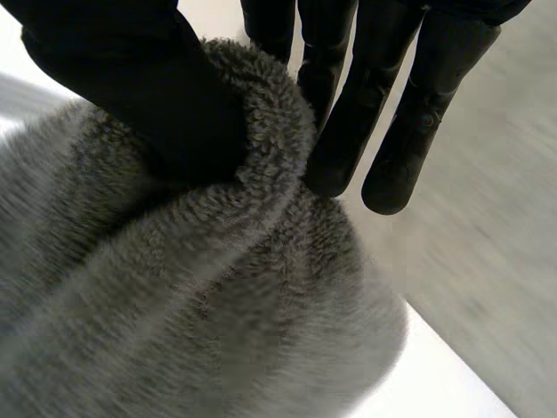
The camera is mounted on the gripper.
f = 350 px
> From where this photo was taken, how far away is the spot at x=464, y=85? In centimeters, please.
Roughly 58.2 cm.
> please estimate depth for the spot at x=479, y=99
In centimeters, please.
Its depth is about 56.8 cm.
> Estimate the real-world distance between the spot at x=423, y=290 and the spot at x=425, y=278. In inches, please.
Roughly 0.8 in in a straight line.
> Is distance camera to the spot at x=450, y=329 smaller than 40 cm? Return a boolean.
false
